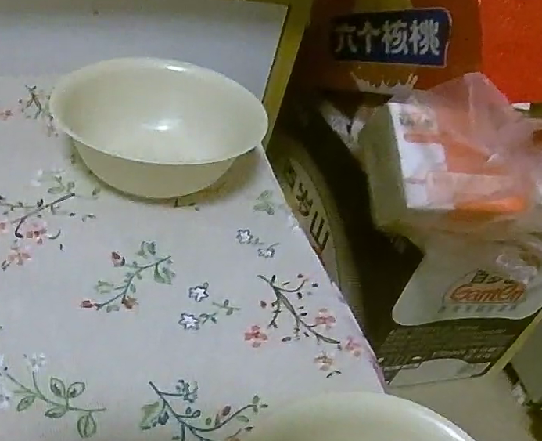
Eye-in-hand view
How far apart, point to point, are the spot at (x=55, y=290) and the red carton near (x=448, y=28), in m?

About 0.423 m

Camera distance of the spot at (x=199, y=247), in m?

About 0.292 m

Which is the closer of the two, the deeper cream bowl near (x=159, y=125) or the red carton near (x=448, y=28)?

The deeper cream bowl

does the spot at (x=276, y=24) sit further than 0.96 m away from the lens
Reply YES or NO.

NO

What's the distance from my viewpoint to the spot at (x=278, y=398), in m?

About 0.234 m

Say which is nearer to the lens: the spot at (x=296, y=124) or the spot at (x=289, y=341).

The spot at (x=289, y=341)

